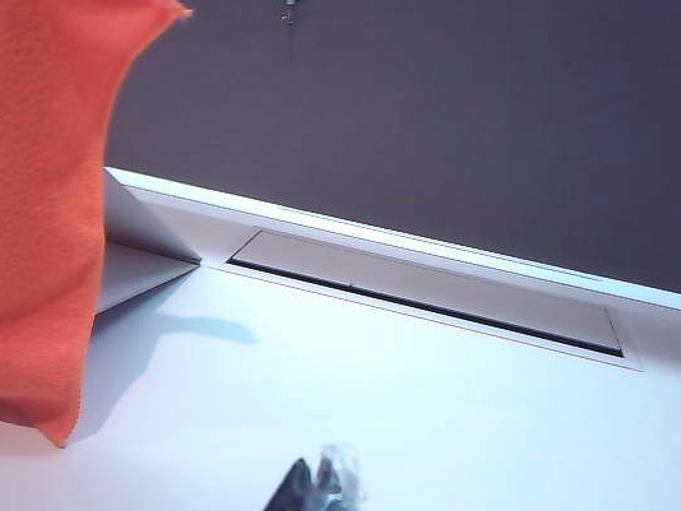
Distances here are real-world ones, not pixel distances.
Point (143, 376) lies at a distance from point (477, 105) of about 38.9 centimetres.
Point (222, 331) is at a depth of 45.1 centimetres.
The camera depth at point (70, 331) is 32.7 centimetres.
